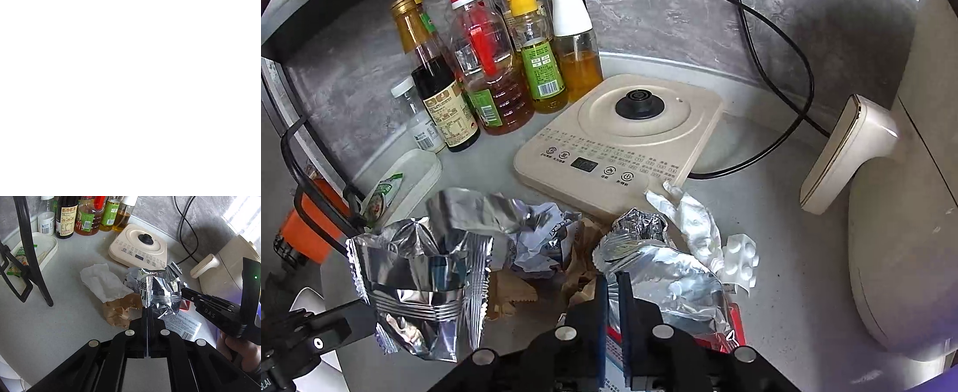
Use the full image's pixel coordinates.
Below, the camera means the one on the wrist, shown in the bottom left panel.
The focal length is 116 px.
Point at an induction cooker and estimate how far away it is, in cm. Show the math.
Position in the image: (140, 250)
Opposite edges: (115, 238), (167, 261)
Size in pixels = √((167 - 115)² + (261 - 238)²) = 57 px
True size ≈ 17.3 cm
Depth = focal length × true size / size in pixels = 116 × 17.3 / 57 = 35.2 cm
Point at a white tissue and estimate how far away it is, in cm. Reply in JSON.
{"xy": [102, 280], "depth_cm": 22.2}
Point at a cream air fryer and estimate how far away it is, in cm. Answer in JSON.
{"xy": [230, 269], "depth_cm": 29.6}
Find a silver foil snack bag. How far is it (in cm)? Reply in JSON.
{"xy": [161, 296], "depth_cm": 14.8}
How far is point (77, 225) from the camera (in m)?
0.277
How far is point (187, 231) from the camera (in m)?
0.428
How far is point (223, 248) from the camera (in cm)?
35.6
